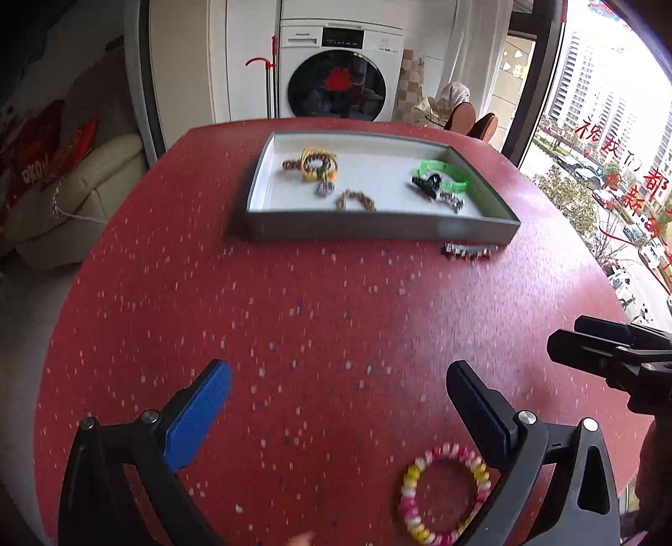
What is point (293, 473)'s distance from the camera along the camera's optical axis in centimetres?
12.0

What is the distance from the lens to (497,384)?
0.526 ft

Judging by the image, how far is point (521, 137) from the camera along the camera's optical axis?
81.2 cm

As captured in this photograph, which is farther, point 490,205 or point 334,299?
point 490,205

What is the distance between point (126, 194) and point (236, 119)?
2.248 ft

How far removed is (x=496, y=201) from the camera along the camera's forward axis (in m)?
0.274

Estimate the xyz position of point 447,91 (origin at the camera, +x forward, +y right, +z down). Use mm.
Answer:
(844, 489, -880)

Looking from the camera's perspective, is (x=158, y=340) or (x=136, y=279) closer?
(x=158, y=340)

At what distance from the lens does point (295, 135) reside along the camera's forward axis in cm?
33.1

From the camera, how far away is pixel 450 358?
173mm

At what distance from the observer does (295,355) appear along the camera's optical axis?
0.168 metres

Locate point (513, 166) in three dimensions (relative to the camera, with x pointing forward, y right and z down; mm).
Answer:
(456, 407, -281)

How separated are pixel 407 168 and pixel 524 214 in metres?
0.202

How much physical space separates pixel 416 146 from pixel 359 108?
103.0cm

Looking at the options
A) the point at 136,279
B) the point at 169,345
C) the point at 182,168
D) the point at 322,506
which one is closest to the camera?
the point at 322,506

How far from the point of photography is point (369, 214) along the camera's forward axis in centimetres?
21.4

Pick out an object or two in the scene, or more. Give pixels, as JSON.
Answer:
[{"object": "window", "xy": [609, 139]}]

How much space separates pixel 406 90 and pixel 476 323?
1.442m
